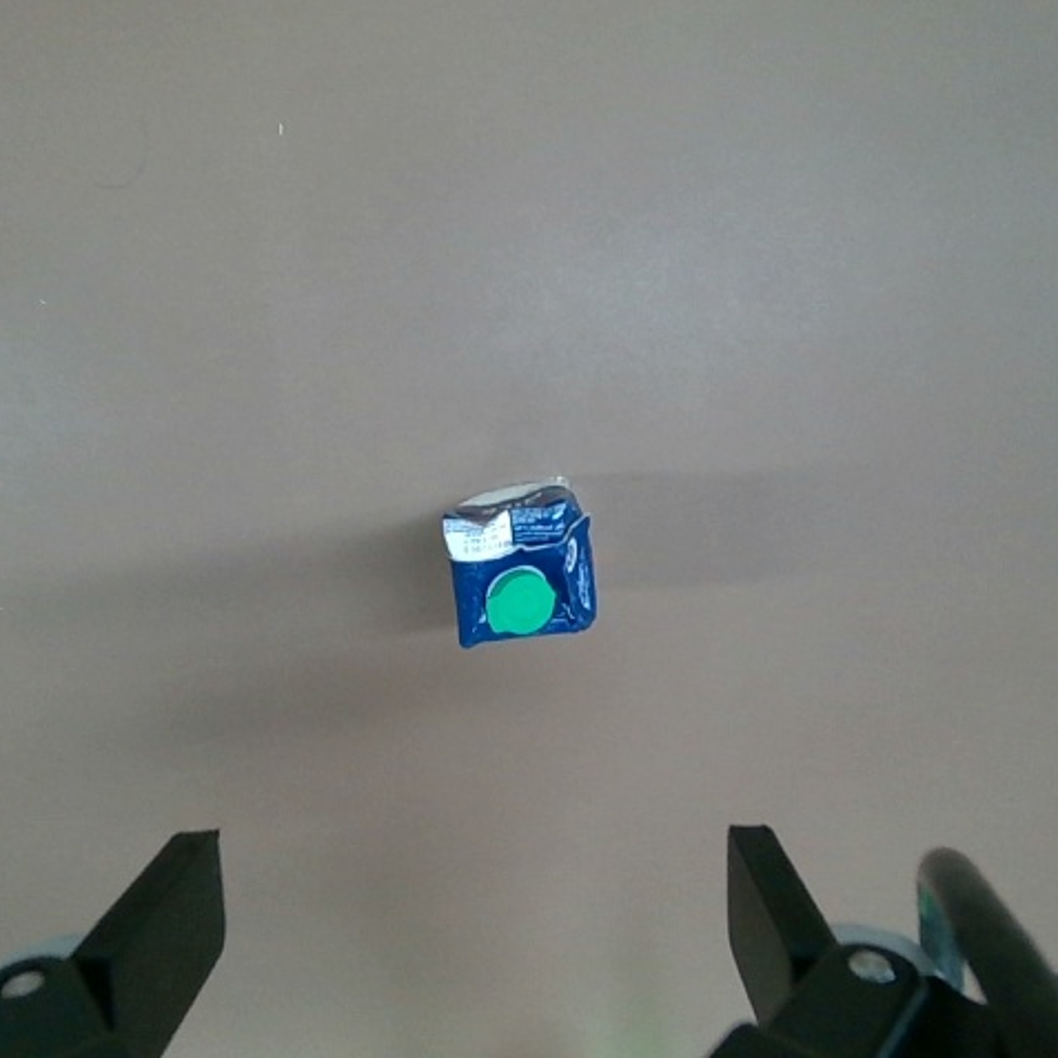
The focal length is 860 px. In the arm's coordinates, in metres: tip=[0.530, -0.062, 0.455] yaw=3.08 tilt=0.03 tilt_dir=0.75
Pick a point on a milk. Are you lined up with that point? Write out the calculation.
Milk: at (522, 580)
Spot straight below the gripper: (513, 582)
Offset right in the image ≈ 0.005 m
Offset up in the image ≈ 0.000 m
Image right, in the arm's axes = (cos(yaw), sin(yaw)) = (cos(3.08), sin(3.08)) = (-0.998, 0.062)
Image up, in the arm's axes = (-sin(yaw), cos(yaw)) = (-0.062, -0.998)
Move = offset right × image right + offset up × image up = 0.005 × (-0.998, 0.062) + 0.000 × (-0.062, -0.998) = (-0.005, 0.000) m
Target = tip + move = (0.530, -0.062) + (-0.005, 0.000) = (0.525, -0.062) m
Distance to move = √((-0.005)² + 0.000²) = 0.005 m
Lined up (within 0.02 m)? 0.005 < 0.02, so yes
